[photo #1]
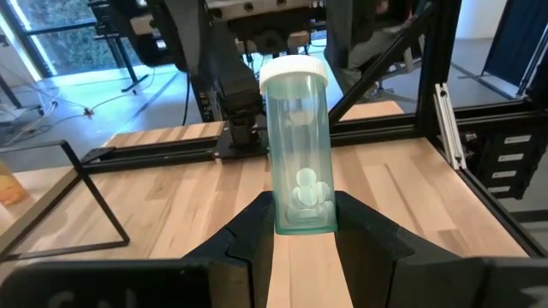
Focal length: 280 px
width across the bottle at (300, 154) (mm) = 23
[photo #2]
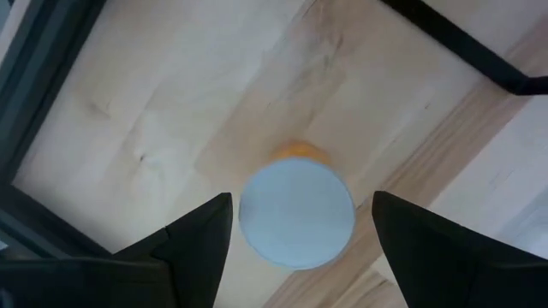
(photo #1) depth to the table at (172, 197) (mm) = 500
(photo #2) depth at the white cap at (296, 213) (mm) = 110
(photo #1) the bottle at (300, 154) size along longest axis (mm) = 65
